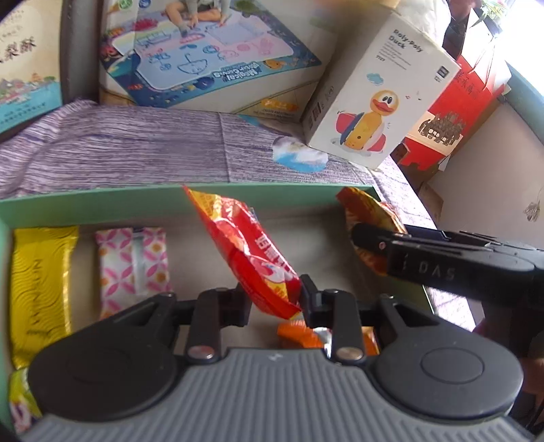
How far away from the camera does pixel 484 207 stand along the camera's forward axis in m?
0.95

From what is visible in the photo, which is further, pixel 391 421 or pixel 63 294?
pixel 63 294

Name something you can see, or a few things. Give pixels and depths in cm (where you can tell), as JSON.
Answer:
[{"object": "orange packet", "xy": [299, 334], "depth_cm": 18.2}, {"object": "pink patterned packet", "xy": [132, 261], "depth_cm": 17.2}, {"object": "yellow bar", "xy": [40, 288]}, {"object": "green box", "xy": [102, 200], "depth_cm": 15.4}, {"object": "red carton", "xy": [456, 113], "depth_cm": 69.3}, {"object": "red snack packet", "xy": [248, 244], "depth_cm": 12.4}]

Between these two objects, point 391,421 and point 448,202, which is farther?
point 448,202

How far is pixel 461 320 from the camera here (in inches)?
12.00

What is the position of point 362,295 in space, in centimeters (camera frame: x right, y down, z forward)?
(9.4, 8.2, 24.7)

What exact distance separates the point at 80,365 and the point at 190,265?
0.16 m

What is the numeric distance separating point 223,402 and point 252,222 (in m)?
0.10

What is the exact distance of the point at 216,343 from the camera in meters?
0.07

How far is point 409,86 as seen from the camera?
269 mm

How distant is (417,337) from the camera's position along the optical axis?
6.1cm

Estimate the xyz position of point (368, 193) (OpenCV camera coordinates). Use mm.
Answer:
(105, -28, 269)

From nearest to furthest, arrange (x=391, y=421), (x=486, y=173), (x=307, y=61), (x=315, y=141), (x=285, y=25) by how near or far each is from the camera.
1. (x=391, y=421)
2. (x=285, y=25)
3. (x=307, y=61)
4. (x=315, y=141)
5. (x=486, y=173)

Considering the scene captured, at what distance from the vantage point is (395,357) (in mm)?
54

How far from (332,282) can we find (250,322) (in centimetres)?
9.5

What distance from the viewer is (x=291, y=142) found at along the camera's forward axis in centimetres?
35.1

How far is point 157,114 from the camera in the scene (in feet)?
0.93

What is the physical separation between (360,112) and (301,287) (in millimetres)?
282
